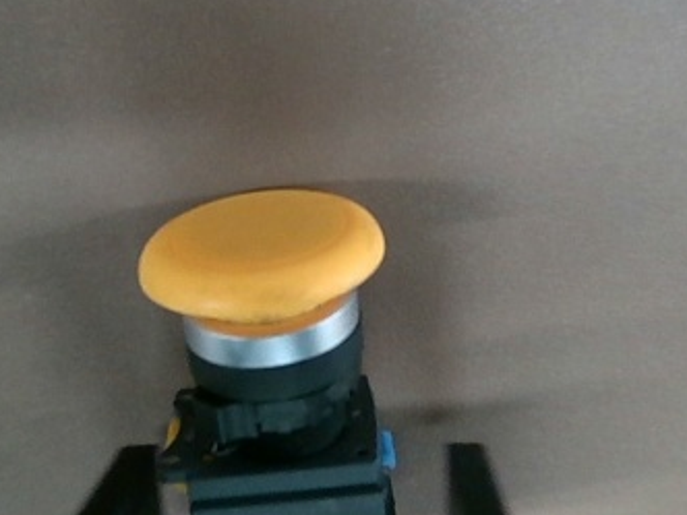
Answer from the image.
Width-wise, the yellow button comes in at four centimetres.
Seen from the camera, the yellow button lies at a depth of thirteen centimetres.
